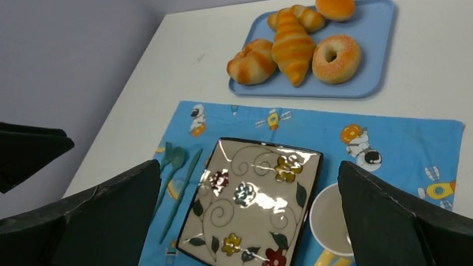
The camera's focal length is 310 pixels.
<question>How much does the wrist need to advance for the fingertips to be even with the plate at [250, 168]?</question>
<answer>It's 20.5 cm.</answer>
